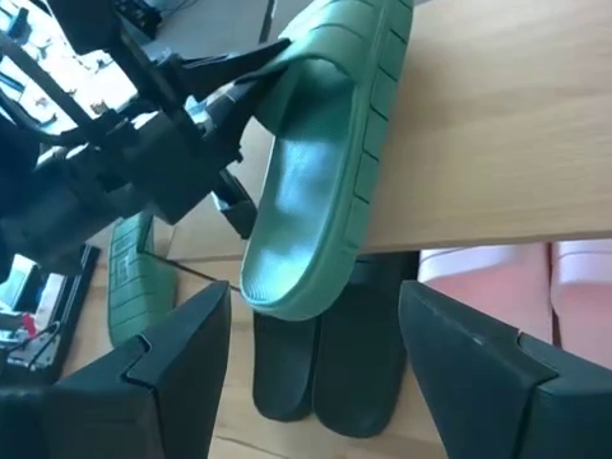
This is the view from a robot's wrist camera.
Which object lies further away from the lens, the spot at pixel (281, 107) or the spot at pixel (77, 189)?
The spot at pixel (281, 107).
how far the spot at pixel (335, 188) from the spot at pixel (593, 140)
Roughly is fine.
136 mm.
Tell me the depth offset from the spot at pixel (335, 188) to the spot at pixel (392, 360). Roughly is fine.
107 mm.
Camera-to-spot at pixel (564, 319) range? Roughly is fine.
298 mm.
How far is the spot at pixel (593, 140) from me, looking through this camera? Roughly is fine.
218 mm.
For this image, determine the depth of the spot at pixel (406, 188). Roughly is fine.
269 mm.
